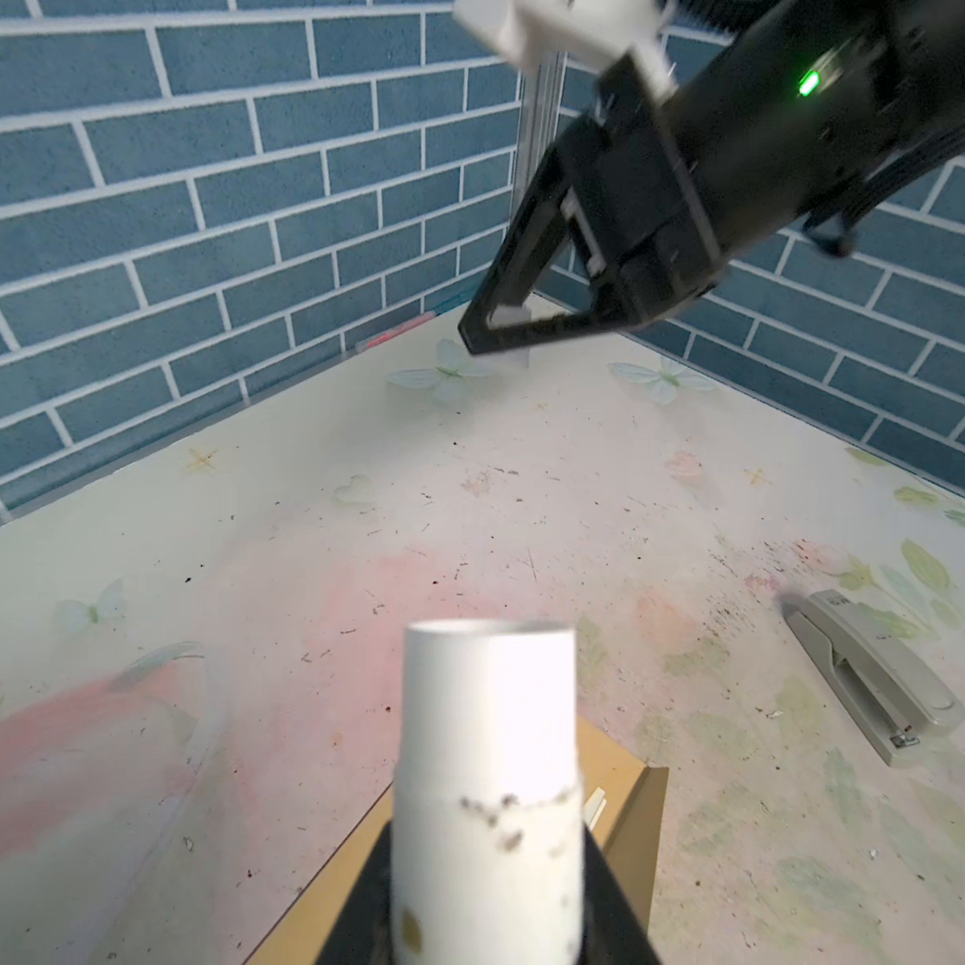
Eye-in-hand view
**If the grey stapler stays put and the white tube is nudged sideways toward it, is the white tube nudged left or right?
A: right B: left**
A: right

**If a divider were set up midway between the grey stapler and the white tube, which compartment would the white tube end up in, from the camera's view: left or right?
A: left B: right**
A: left

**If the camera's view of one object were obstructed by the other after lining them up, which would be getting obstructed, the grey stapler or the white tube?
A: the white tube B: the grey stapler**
B: the grey stapler

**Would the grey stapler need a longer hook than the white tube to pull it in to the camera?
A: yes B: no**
A: yes

